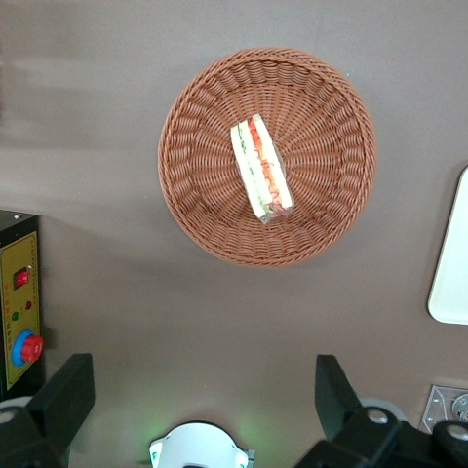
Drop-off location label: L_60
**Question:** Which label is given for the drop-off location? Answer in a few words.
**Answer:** L_60

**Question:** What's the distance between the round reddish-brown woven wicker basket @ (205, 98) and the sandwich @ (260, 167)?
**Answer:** ~0.128 meters.

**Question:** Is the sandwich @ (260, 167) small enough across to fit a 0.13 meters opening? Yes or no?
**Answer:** Yes.

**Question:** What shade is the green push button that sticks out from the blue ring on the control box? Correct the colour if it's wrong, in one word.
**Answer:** Red

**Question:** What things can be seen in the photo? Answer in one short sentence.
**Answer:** There is a wrapped sandwich in a round basket, a yellow and black control box with a red button, a white rounded device, a white flat object at the right edge, and black gripper fingers.

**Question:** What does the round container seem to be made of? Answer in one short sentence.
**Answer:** It seems to be made of woven wicker.

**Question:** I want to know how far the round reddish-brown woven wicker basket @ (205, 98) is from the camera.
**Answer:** ~0.511 meters.

